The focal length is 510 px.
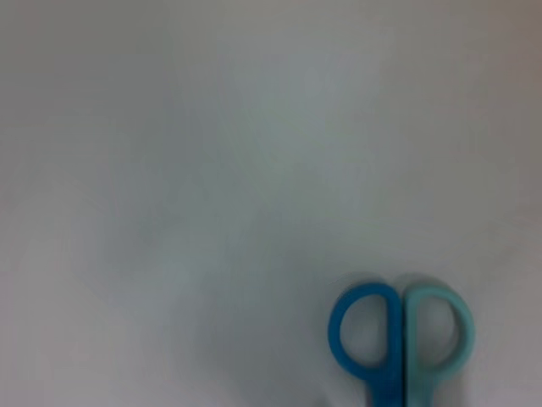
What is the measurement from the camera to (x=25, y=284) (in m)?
0.189

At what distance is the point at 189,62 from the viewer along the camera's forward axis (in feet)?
0.633

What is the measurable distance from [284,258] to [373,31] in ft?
0.298

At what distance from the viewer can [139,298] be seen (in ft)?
0.618

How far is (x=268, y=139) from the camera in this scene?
19.1 centimetres

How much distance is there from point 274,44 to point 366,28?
0.035m

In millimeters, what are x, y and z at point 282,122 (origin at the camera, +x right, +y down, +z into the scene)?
(2, -31, 192)

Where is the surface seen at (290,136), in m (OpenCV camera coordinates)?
(0.005, -0.025, 0.191)

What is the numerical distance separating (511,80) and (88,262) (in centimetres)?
17.0

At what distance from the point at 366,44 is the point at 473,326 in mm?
110

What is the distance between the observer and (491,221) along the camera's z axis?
19.0 centimetres

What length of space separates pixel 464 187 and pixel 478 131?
2.1 centimetres

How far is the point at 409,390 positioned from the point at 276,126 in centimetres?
10.5

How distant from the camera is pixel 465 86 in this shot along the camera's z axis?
0.192 m

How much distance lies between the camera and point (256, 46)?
193 mm

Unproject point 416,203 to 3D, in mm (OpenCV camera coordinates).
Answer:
(52, 0, 190)

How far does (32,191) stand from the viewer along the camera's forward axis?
0.191 metres

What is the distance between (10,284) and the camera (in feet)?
0.620
